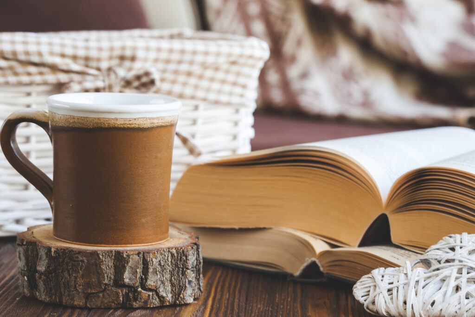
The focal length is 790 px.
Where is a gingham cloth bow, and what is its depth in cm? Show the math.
Pixel: (118, 81)
Edge pixels: (62, 87), (159, 77)
Size in the image = √((159 − 62)² + (87 − 77)²) = 98 px
Physical size ≈ 8.1 cm
Depth = focal length × physical size ÷ size in the image = 790 × 8.1 ÷ 98 = 65.3 cm
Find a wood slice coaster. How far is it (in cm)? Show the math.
Pixel: (109, 271)
Edge pixels: (18, 267), (202, 274)
Size in the image = √((202 − 18)² + (274 − 267)²) = 184 px
Physical size ≈ 11.8 cm
Depth = focal length × physical size ÷ size in the image = 790 × 11.8 ÷ 184 = 50.7 cm
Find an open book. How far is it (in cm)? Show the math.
Pixel: (296, 252)
Edge pixels: (182, 227), (415, 259)
Size in the image = √((415 − 182)² + (259 − 227)²) = 235 px
Physical size ≈ 17.3 cm
Depth = focal length × physical size ÷ size in the image = 790 × 17.3 ÷ 235 = 58.2 cm
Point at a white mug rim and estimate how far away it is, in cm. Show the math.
Pixel: (113, 104)
Edge pixels: (46, 102), (181, 106)
Size in the image = √((181 − 46)² + (106 − 102)²) = 135 px
Physical size ≈ 8.7 cm
Depth = focal length × physical size ÷ size in the image = 790 × 8.7 ÷ 135 = 50.9 cm
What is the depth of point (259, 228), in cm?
60.4
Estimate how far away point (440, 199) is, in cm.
54.6
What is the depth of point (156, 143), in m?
0.51
